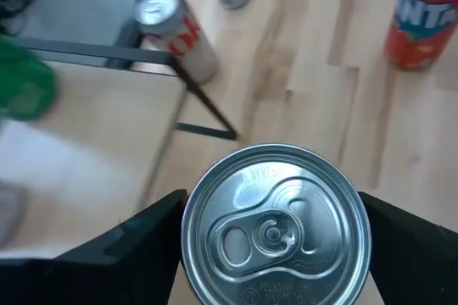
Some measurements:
To slide the red can at (426, 20) toward the silver can at (277, 231), which way do I push it, right or left, from the camera's view? Answer: left
Sliding a ruler held flat across the picture from its bottom edge upward, which of the red can at (426, 20) or the green can at (13, 80) does the ruler reach first? Answer: the green can
Would the NumPy slice img[:, :img.shape[1] // 2] include the red can at (426, 20)? Answer: no
If you cropped inward from the left edge of this photo, which would be cut off first, the green can at (13, 80) or the silver can at (277, 231)? Answer: the green can
Making a collage where they overlap and the real depth order is kept, which of the red can at (426, 20) or the silver can at (277, 231) goes in front? Answer: the silver can
Suppose the photo is turned upside down. Does the silver can at (277, 231) end up nearer the bottom than the Diet Coke can at (166, 19)? Answer: no
